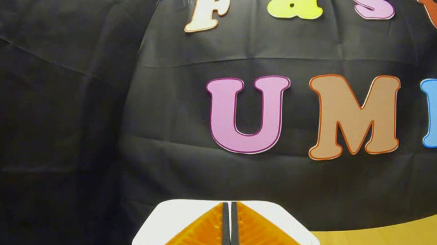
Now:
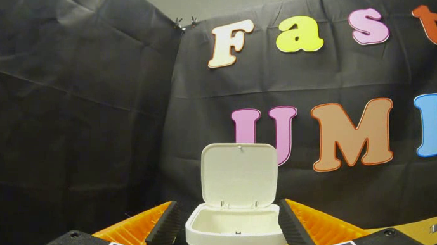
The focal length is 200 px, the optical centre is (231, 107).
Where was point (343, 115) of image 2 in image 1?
[347, 90]
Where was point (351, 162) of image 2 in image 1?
[353, 149]
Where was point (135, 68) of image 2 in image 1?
[99, 25]
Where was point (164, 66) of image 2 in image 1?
[133, 29]
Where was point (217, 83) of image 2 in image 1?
[194, 49]
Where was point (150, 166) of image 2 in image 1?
[105, 146]
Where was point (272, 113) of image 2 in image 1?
[259, 83]
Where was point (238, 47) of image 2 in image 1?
[222, 11]
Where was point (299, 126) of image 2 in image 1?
[292, 102]
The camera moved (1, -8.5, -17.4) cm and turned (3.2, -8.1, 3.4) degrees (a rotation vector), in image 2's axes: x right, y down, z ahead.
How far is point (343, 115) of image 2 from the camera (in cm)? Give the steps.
Match in image 1: (347, 90)
Lens distortion: too large to triangulate
Estimated depth ≈ 67.1 cm
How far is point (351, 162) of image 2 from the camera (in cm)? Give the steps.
Match in image 1: (353, 149)
Lens distortion: too large to triangulate
Estimated depth ≈ 64.6 cm
